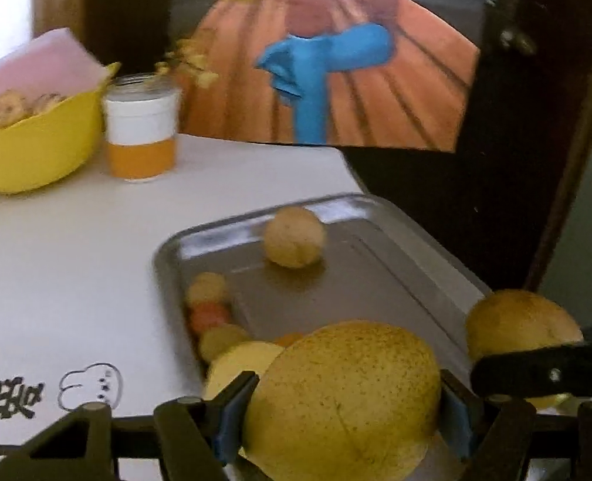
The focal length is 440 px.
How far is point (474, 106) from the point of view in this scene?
0.85 metres

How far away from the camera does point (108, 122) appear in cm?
41.9

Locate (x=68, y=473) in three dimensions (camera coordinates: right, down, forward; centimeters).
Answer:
(-4.2, 4.0, 6.1)

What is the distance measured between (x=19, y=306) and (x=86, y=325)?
0.216 feet

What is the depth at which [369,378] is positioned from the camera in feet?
0.35

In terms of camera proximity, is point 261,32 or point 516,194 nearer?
point 261,32

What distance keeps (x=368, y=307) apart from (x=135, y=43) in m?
0.66

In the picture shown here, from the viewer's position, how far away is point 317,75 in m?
0.77

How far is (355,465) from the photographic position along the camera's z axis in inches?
3.91

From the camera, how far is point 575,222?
0.70 meters

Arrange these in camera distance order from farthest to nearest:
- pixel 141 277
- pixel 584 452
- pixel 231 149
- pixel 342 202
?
1. pixel 231 149
2. pixel 342 202
3. pixel 141 277
4. pixel 584 452

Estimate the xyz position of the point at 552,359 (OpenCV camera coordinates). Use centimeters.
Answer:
(7.9, 3.6, 11.4)

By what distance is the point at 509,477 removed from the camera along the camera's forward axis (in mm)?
59

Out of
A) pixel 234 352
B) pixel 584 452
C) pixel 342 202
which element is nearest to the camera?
pixel 584 452

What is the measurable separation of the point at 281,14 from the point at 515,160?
588 mm

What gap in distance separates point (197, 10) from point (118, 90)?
36.2 cm

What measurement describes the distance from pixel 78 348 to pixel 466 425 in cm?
23.5

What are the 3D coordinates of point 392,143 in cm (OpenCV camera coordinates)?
(19.7, -20.4, 87.5)

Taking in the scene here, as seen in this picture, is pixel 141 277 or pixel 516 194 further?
pixel 516 194

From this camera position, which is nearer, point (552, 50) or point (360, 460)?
point (360, 460)

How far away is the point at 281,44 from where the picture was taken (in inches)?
28.93

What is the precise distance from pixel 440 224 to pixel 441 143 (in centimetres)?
21.1

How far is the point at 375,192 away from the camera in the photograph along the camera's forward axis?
0.93m
